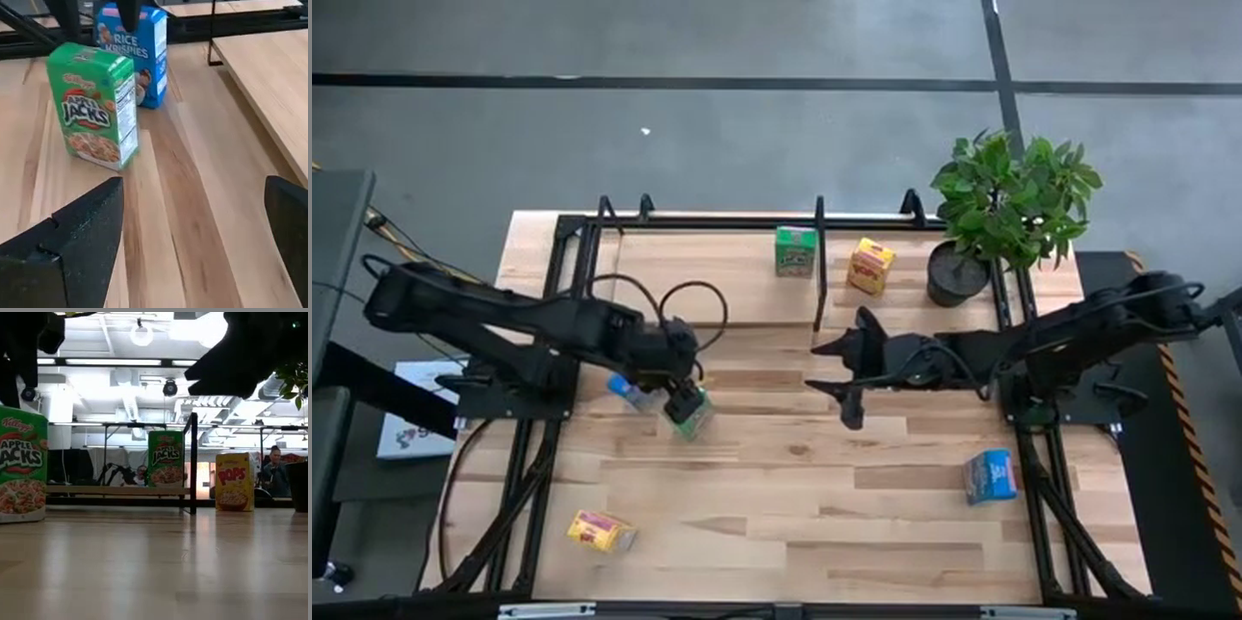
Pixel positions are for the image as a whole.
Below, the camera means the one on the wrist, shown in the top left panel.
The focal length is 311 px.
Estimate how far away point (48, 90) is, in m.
0.46
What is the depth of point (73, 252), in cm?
6.2
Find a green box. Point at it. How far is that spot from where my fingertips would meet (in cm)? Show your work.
Where the fingertips would meet: pixel (198, 188), depth ≈ 10.9 cm
Green box: pixel (91, 106), depth ≈ 29.7 cm
Forward = object depth − fingertip depth = 29.7 − 10.9 = 18.8 cm
Right of the fingertips ≈ -8.4 cm
Down from the fingertips ≈ -4.6 cm
Distance = √(forward² + right² + down²) = √(18.8² + (-8.4)² + (-4.6)²) = 21.1 cm
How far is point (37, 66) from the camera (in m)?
0.51
